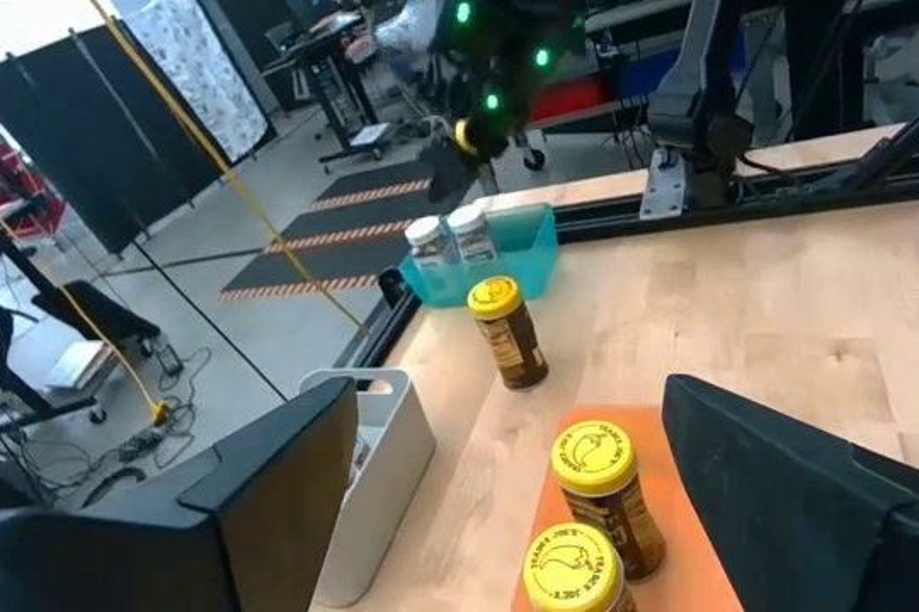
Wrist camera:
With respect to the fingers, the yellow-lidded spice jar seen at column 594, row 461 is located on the right.
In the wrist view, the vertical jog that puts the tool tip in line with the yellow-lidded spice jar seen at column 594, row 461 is 5.3 in down.
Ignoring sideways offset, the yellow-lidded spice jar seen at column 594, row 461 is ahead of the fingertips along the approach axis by 6.8 in.
